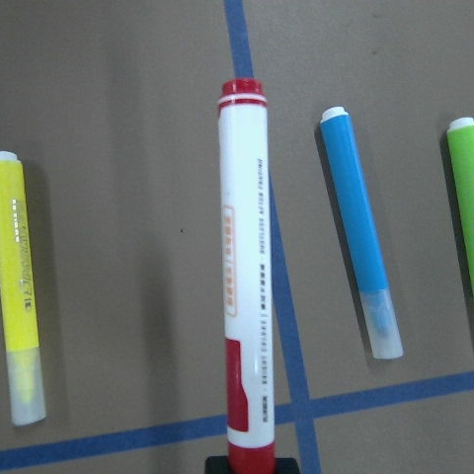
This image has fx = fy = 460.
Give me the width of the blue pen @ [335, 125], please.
1.7 cm
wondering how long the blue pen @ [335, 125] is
14.9 cm
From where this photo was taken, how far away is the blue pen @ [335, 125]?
27.0 cm
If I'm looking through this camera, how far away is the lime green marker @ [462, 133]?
27.3 cm
